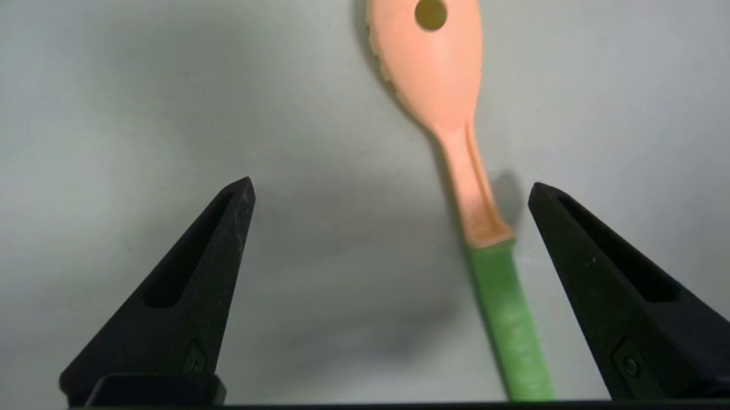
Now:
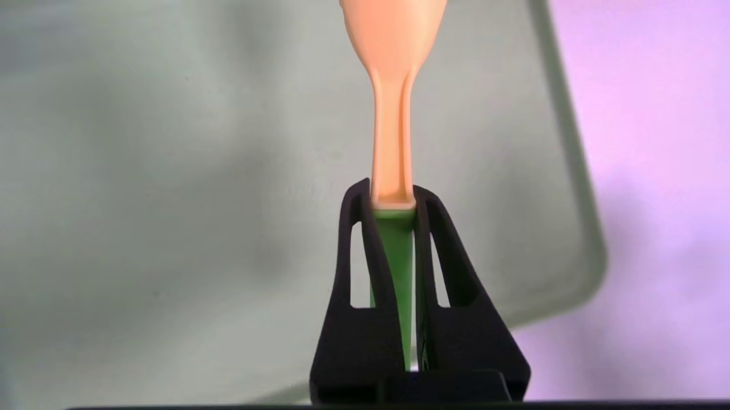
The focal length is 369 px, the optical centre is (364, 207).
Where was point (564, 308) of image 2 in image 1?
out of view
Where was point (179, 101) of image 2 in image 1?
[118, 90]
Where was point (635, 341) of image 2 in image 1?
out of view
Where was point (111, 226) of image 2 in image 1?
[15, 292]
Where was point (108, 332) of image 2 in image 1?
out of view
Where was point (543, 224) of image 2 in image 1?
out of view
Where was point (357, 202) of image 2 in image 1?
on the gripper
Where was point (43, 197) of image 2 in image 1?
out of view
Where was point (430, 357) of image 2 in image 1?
on the gripper
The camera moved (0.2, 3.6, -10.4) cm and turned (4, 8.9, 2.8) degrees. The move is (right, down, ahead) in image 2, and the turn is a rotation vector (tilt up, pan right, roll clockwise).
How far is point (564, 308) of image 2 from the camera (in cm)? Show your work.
Same point in image 1: out of view, so can't triangulate
Depth ≈ 26.5 cm
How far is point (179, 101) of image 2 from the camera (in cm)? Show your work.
Same point in image 1: (118, 90)
Lens distortion: small
With the camera's turn undone = (118, 90) rotated by (-4, -8.9, -2.8) degrees = (25, 120)
Parallax in x = 25 - 179 = -154 px
Pixels from centre = 25 - 364 = -339 px
Depth = (focal length * move right - pixels from centre * move ahead) / parallax = (369 * 0.2 - (-339) * (-10.4)) / (-154) = (73.8 - 3525.6) / (-154) = -3451.8 / (-154) = 22.4 cm
